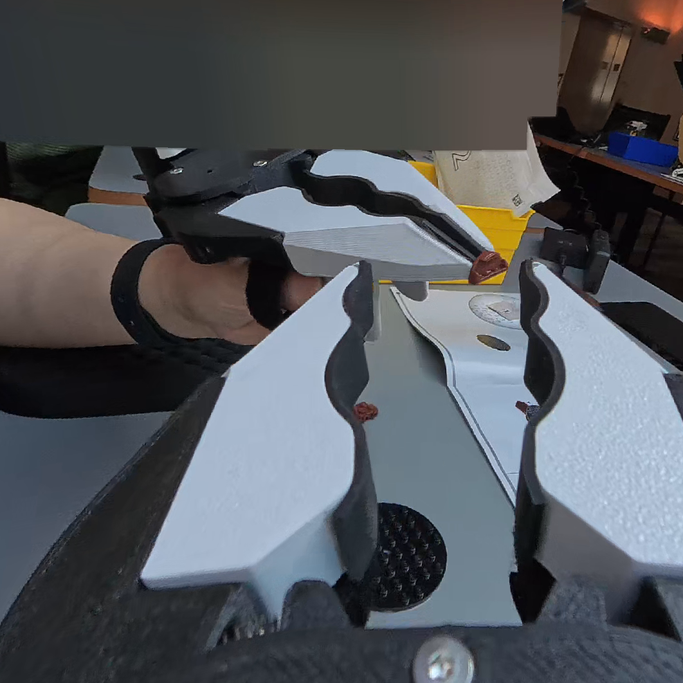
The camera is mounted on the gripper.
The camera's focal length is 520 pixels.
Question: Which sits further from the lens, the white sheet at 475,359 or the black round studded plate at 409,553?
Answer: the white sheet

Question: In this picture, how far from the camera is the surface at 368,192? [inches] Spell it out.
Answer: seven inches

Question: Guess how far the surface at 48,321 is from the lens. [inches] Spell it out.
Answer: fourteen inches

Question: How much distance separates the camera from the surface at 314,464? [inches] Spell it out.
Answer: three inches

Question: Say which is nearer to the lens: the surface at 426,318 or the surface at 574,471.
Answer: the surface at 574,471

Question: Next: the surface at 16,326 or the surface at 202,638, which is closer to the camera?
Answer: the surface at 202,638

